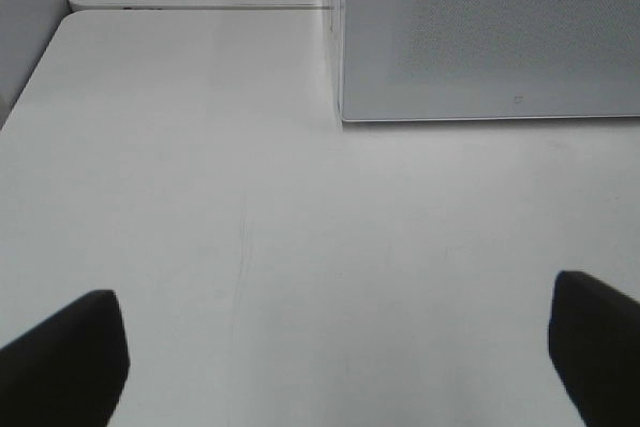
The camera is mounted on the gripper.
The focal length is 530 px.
I need to line up with the microwave at (504, 42). How far sideways?
=> right: 148 mm
tcp to the microwave at (504, 42) along the approach axis, how far
=> 375 mm
Which vertical way does the arm shift, in its camera's picture, to aim straight at the microwave at (504, 42)?
=> up
